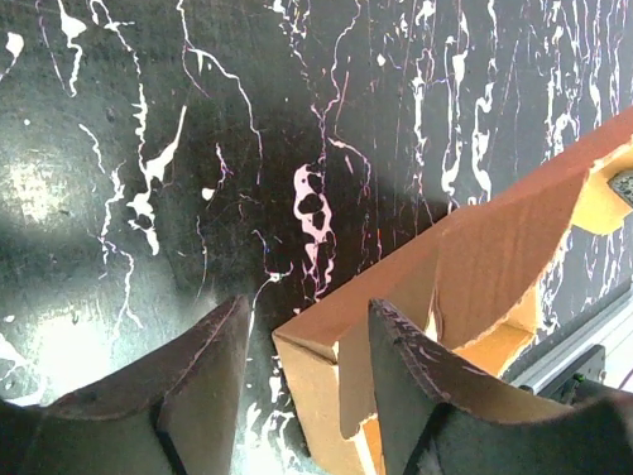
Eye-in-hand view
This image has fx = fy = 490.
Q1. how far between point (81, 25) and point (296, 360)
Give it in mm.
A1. 171 mm

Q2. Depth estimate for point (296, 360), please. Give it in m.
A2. 0.24 m

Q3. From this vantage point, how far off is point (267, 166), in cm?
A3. 24 cm

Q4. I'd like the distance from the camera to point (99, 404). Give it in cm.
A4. 7 cm

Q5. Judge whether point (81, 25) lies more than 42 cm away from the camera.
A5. no

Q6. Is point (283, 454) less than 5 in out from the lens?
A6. no

